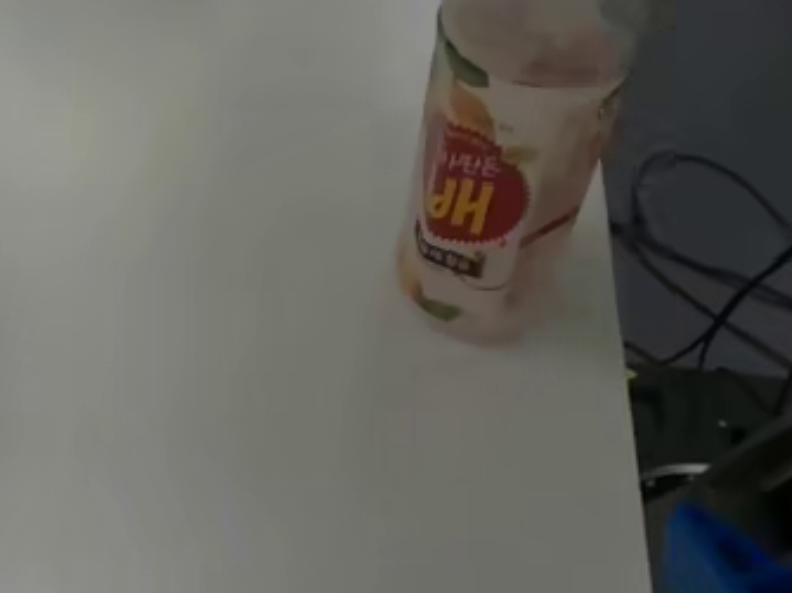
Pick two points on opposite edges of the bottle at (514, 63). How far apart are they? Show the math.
Actual size ≈ 6.1 cm
Edge pixels: (438, 38), (616, 96)
Size in the image = sqrt((616 - 438)^2 + (96 - 38)^2) = 187 px
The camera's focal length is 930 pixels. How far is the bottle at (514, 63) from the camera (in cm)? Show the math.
Distance from the camera = focal length * actual size / size in the image = 930 * 6.1 / 187 = 30.3 cm
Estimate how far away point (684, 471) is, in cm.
77.9
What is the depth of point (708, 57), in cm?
171.0
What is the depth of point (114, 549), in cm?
33.2
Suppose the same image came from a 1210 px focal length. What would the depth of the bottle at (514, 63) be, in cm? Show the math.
Distance from the camera = focal length * actual size / size in the image = 1210 * 6.1 / 187 = 39.5 cm
